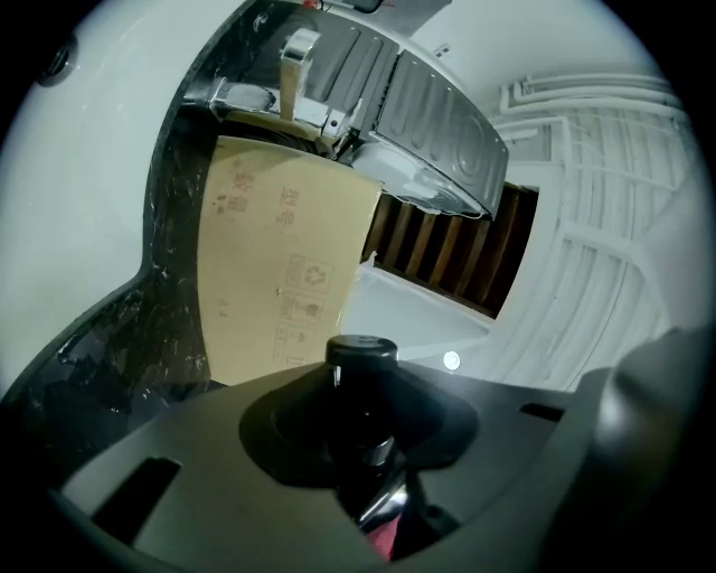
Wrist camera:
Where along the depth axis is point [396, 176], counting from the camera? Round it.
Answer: 0.64m
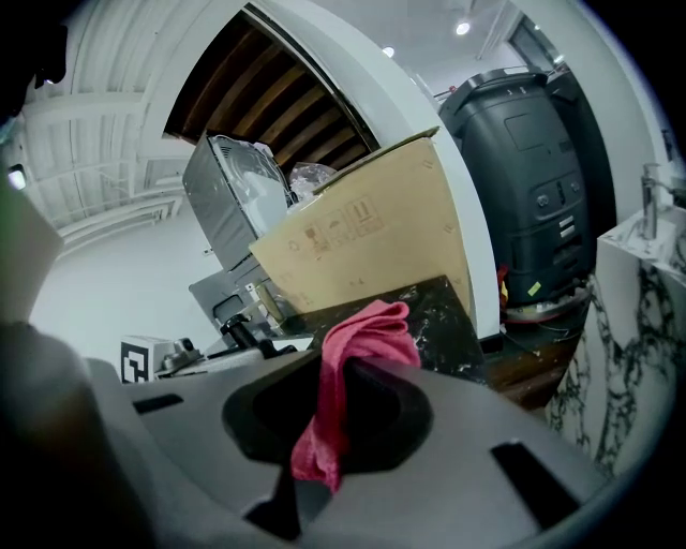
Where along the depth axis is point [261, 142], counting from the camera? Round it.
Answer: 1.02m
